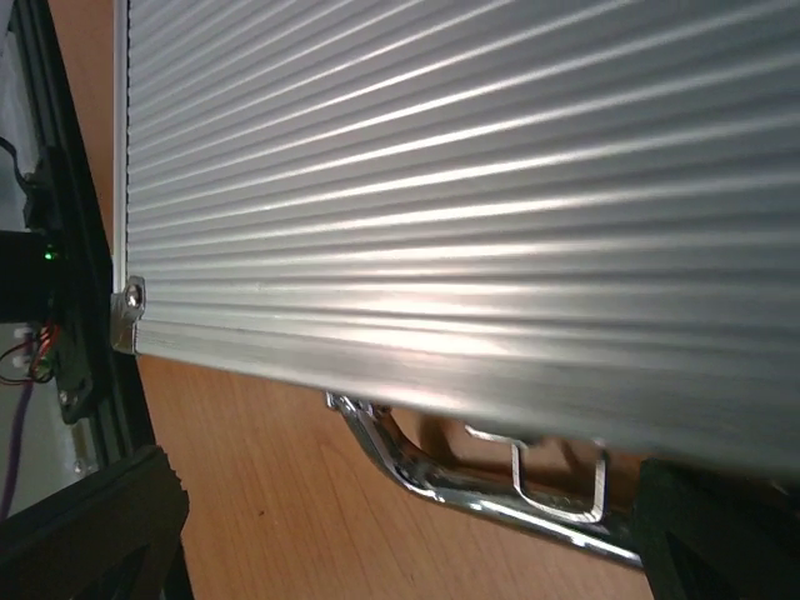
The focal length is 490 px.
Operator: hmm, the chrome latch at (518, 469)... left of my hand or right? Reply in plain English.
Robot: Compared with the jaws, the chrome latch at (518, 469) is off to the right.
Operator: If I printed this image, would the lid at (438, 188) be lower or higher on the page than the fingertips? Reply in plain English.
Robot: In the image, the lid at (438, 188) appears higher than the fingertips.
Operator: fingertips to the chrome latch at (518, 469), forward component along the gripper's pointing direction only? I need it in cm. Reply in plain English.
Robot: The axial distance from the jaws to the chrome latch at (518, 469) is 2.0 centimetres.
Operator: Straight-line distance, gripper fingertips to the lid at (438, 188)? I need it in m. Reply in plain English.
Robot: Distance from the claw tips to the lid at (438, 188) is estimated at 0.056 metres.
